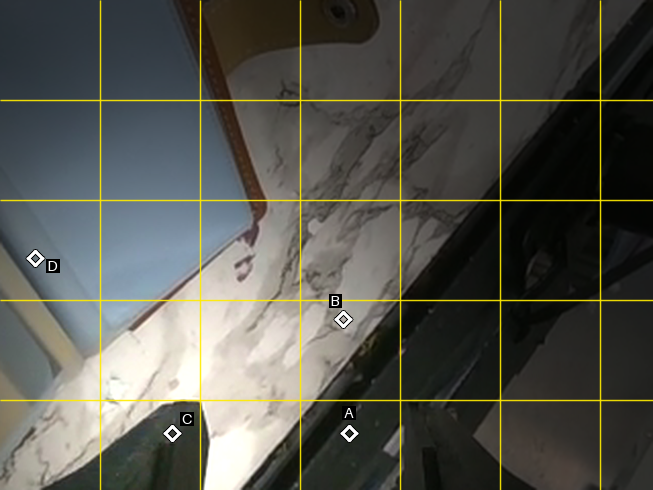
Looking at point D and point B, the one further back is point B.
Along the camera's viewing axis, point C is 4.8 inches out.
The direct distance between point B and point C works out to 8.1 inches.
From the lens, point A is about 14.2 inches away.
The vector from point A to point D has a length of 8.1 inches.
